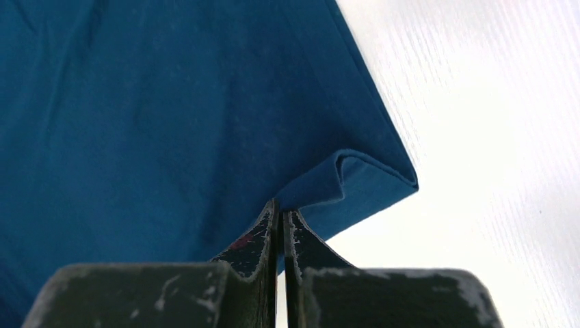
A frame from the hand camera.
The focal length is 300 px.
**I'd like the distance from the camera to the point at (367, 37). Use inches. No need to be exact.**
7

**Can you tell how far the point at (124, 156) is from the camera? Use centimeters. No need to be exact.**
23

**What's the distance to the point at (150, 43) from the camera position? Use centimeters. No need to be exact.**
20

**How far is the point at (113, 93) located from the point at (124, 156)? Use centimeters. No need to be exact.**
5

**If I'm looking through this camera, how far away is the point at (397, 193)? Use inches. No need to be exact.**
8

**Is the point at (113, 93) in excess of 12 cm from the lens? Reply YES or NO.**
YES

